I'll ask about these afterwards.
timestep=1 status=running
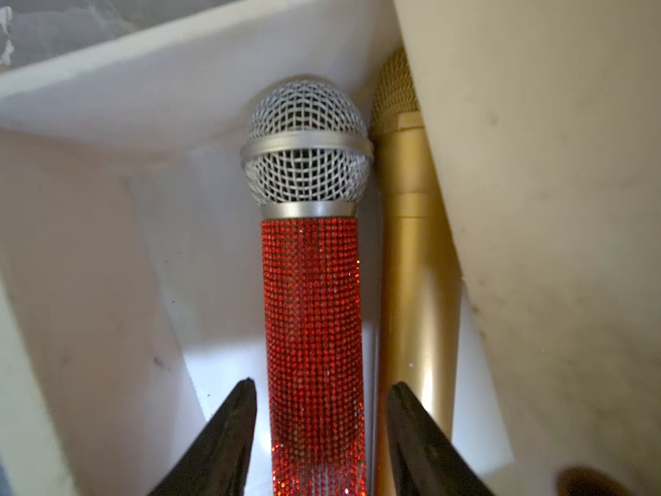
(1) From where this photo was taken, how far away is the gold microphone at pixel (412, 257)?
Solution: Close to 108 mm.
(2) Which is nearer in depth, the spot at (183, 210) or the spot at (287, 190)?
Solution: Pretty sure it's the spot at (287, 190).
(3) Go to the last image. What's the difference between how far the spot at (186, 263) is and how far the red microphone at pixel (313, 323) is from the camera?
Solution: By about 44 mm.
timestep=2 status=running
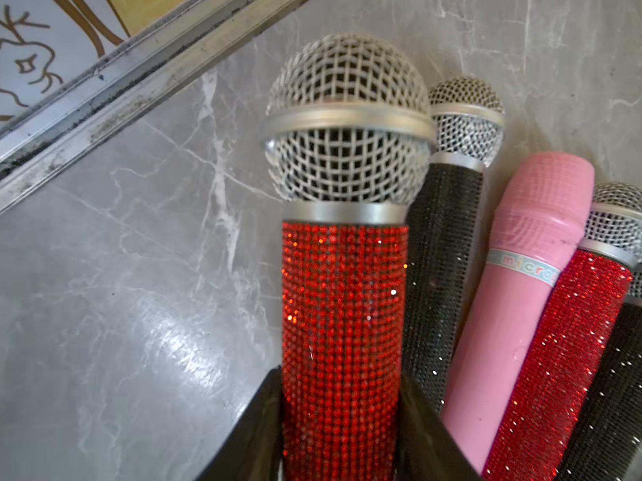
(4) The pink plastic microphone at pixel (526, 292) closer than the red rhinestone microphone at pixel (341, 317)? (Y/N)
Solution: N
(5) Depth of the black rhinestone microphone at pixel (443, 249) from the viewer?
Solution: Estimated at 131 mm.
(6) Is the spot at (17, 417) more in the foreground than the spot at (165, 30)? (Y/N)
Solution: Y
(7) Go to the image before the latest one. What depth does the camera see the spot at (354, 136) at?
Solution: Depth: 94 mm.
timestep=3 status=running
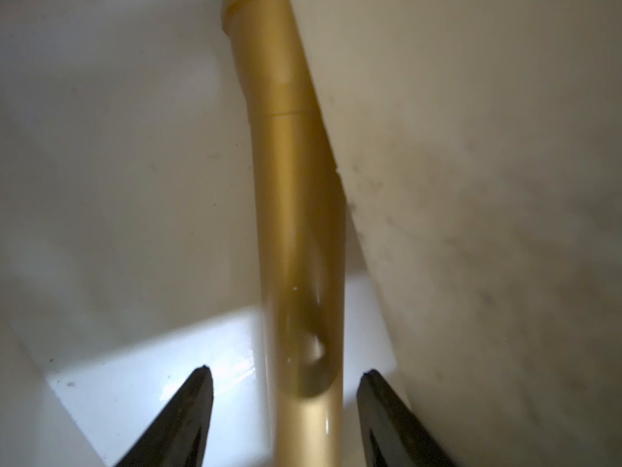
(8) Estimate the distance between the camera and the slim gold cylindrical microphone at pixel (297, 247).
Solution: It's roughly 88 mm from the lens.
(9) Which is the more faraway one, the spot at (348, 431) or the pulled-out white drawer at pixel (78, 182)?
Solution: The spot at (348, 431) is the farther one.
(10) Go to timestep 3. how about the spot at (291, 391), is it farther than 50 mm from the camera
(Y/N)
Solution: Y
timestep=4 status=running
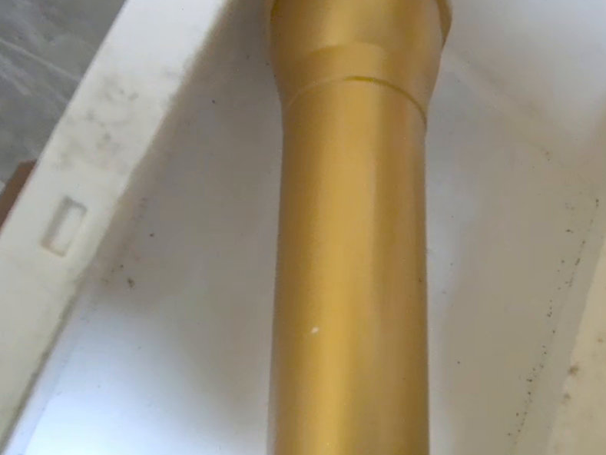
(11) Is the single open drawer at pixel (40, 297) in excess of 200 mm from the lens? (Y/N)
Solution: N
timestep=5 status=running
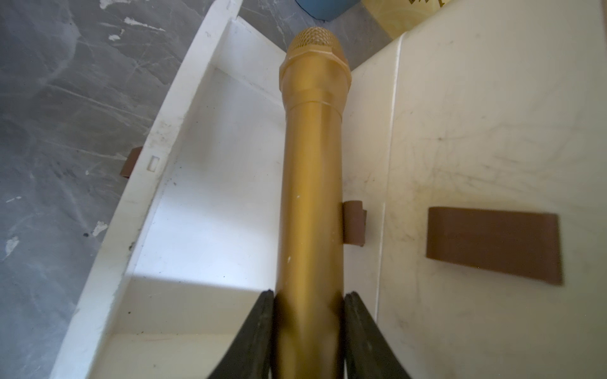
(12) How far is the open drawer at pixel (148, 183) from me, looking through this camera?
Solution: About 123 mm.
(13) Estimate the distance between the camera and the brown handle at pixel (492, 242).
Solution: The depth is 73 mm.
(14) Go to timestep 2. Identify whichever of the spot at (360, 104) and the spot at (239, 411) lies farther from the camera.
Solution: The spot at (239, 411), it's more distant.
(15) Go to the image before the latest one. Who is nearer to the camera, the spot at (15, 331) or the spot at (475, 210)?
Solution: The spot at (15, 331), by the look of it.
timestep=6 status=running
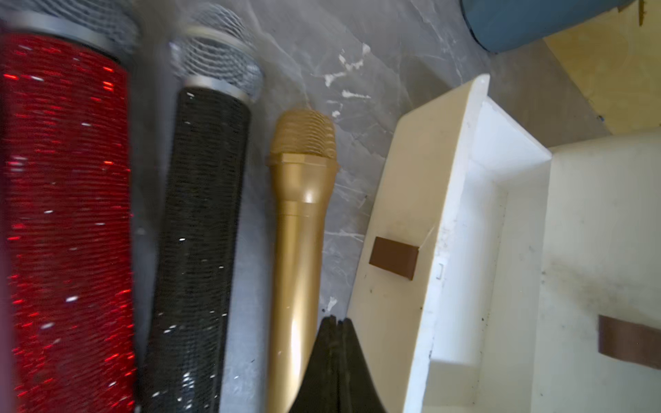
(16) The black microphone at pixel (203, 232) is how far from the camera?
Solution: Somewhere near 120 mm.
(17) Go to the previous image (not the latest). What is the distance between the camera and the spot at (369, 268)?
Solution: I'd estimate 113 mm.
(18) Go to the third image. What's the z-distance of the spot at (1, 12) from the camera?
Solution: 84 mm or so.
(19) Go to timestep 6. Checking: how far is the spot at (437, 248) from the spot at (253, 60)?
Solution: approx 146 mm
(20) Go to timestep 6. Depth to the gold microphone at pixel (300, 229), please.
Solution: Looks like 148 mm.
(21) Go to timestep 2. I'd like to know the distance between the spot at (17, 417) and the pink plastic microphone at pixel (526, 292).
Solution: Looks like 267 mm.
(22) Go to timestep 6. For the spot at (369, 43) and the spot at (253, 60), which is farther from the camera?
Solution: It's the spot at (369, 43).
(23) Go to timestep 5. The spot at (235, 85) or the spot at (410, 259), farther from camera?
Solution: The spot at (235, 85) is farther.
